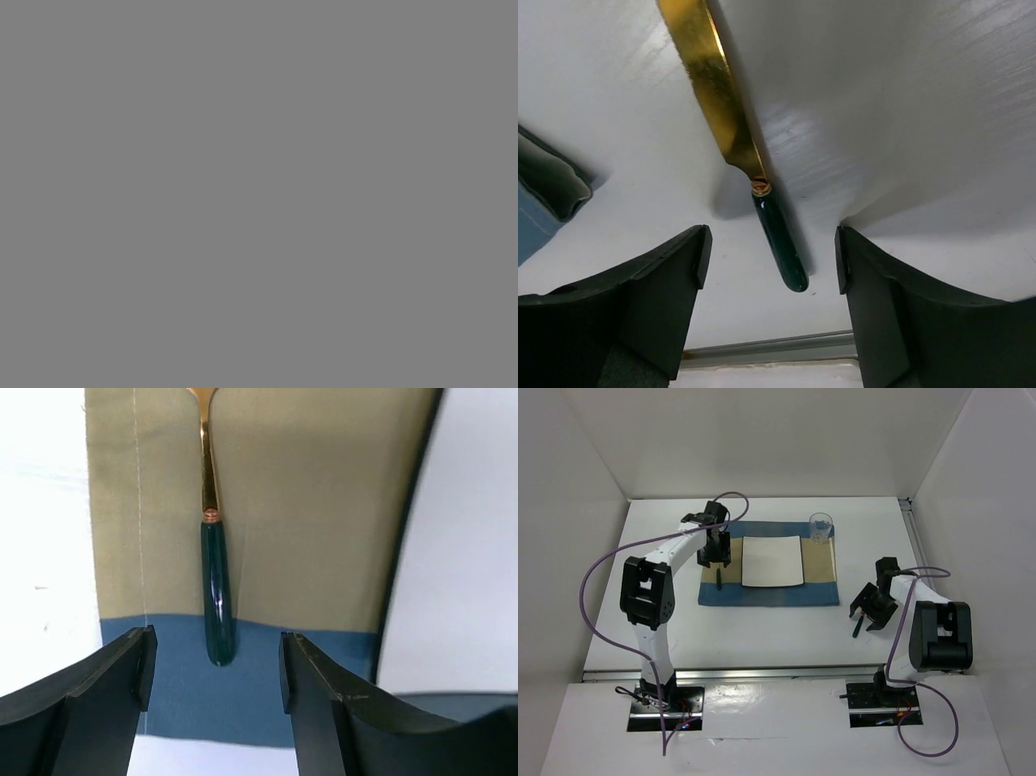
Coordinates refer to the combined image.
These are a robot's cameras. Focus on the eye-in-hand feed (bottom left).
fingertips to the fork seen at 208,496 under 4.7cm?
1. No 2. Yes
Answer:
1
